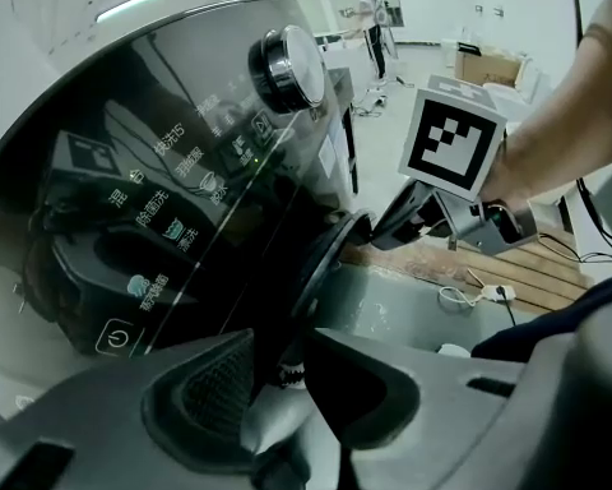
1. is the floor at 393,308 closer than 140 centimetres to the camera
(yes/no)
Yes.
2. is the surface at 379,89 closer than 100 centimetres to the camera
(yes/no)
No.
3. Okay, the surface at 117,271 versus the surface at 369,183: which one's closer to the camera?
The surface at 117,271.
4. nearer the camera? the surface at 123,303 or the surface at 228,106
The surface at 123,303.
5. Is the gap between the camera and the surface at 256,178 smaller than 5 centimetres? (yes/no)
No.
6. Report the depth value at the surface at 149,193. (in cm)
5.9 centimetres.
